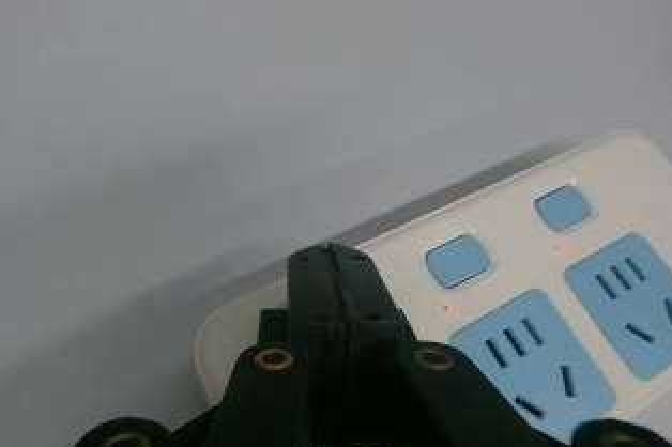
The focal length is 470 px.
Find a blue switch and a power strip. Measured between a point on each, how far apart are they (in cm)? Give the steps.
Blue switch: at (456, 259), depth ≈ 12.5 cm
Power strip: at (563, 272), depth ≈ 12.8 cm
Offset across the image ≈ 3.1 cm
Depth offset = 12.8 - 12.5 = 0.3 cm
Total distance = √(offset across the image² + depth offset²) = √(3.1² + 0.3²) = 3.1 cm
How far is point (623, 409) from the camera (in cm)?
11.5
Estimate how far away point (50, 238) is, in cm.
14.4
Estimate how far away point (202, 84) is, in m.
0.17
